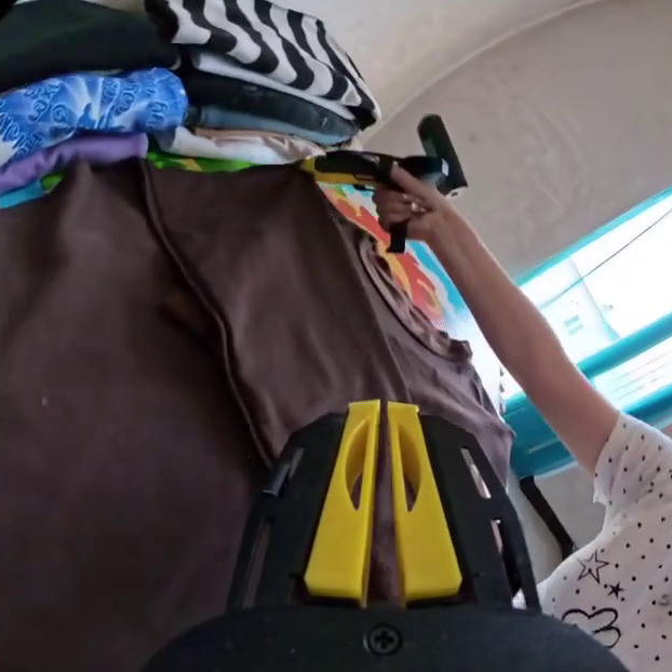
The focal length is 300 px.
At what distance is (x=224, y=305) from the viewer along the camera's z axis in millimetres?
237

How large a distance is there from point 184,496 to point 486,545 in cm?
17.4

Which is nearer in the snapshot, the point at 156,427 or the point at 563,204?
the point at 156,427

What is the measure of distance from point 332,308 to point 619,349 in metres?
2.327

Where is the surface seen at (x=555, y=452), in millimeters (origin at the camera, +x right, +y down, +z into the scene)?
(1740, 867, 1883)

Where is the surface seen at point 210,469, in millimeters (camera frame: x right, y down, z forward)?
(-85, 82, 180)

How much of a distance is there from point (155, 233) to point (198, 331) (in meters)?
0.120

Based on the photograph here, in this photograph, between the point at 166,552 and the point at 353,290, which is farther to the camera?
the point at 353,290

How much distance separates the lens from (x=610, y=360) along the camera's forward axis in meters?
1.612

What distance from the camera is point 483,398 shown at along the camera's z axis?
0.502m

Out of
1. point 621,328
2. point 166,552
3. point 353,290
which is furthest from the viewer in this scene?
point 621,328

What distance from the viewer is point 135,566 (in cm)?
11.8

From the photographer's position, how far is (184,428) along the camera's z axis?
0.186m

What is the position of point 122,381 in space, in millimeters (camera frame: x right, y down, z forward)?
(-143, 23, 178)

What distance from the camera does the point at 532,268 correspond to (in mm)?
1499

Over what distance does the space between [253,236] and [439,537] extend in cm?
32.8

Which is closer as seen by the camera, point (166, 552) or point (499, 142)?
point (166, 552)

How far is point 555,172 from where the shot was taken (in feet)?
4.103

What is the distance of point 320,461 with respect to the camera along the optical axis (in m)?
0.087

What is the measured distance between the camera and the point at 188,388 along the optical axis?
20.4 centimetres

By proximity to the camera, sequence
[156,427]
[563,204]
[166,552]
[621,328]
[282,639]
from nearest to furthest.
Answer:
[282,639]
[166,552]
[156,427]
[563,204]
[621,328]

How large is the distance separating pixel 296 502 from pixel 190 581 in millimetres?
131

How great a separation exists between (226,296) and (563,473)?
8.915ft
